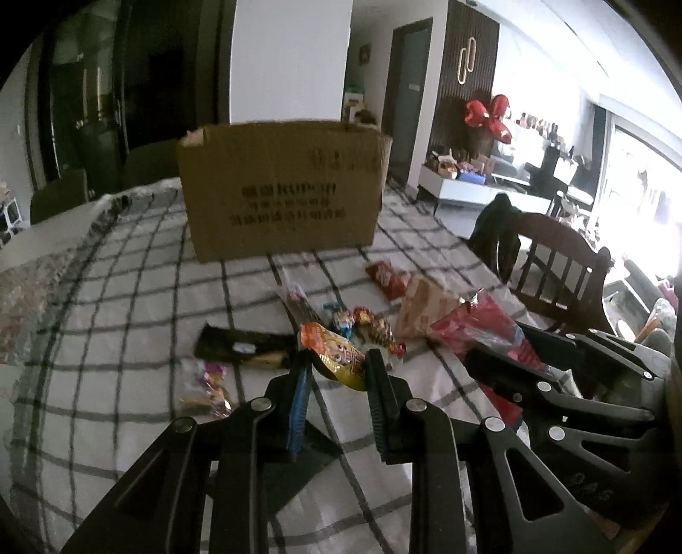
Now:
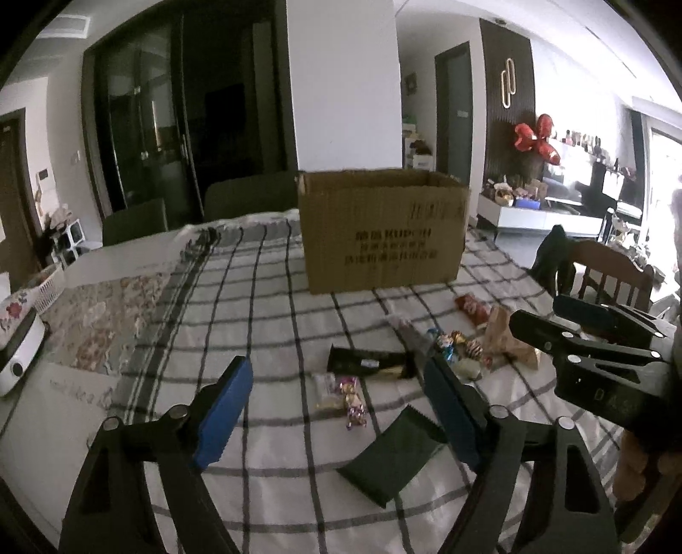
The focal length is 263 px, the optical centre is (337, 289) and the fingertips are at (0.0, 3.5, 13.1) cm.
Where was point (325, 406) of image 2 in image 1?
[187, 401]
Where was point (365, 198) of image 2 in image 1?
[252, 146]
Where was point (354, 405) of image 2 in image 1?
[217, 402]
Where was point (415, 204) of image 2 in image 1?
[315, 153]
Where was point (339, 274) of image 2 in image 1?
[227, 238]
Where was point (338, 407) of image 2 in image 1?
[203, 403]
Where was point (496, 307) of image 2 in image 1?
[416, 279]
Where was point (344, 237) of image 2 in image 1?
[228, 193]
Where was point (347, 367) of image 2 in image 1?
[217, 353]
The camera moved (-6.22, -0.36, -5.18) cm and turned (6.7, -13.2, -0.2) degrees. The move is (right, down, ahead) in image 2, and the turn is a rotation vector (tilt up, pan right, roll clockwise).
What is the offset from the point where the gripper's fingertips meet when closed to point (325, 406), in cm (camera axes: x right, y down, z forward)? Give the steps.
In image 1: (187, 401)
Lens distortion: too large to triangulate
Depth ≈ 22.5 cm
Right of the camera ≈ -1.2 cm
Down from the camera ≈ 10.8 cm
Offset = (right, down, depth) - fingertips = (-1.2, 10.8, 22.5) - (0.0, 3.5, 13.1) = (-1.2, 7.3, 9.4) cm
Between the fingers? no
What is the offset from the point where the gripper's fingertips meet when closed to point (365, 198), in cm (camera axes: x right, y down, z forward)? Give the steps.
In image 1: (252, 146)
Lens distortion: too large to triangulate
Depth ≈ 29.8 cm
Right of the camera ≈ 3.3 cm
Down from the camera ≈ -10.9 cm
Offset = (right, down, depth) - fingertips = (3.3, -10.9, 29.8) - (0.0, 3.5, 13.1) = (3.3, -14.4, 16.7) cm
Between the fingers? no
